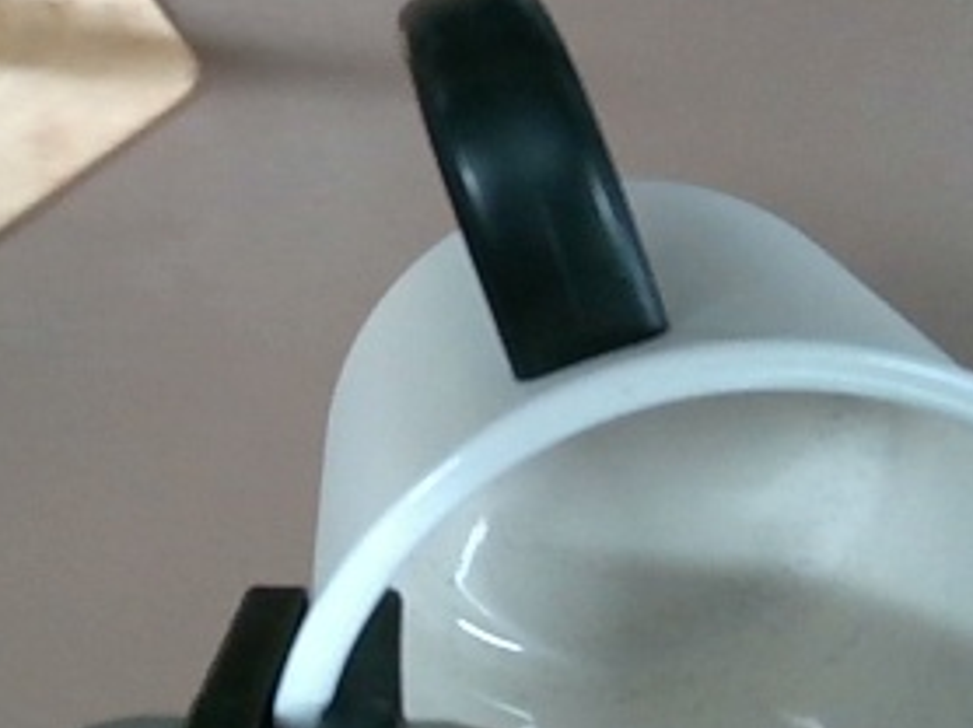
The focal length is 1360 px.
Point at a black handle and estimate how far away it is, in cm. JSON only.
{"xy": [537, 194], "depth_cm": 13.0}
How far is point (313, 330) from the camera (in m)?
0.513
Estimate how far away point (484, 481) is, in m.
0.128
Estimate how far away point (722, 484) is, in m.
0.215
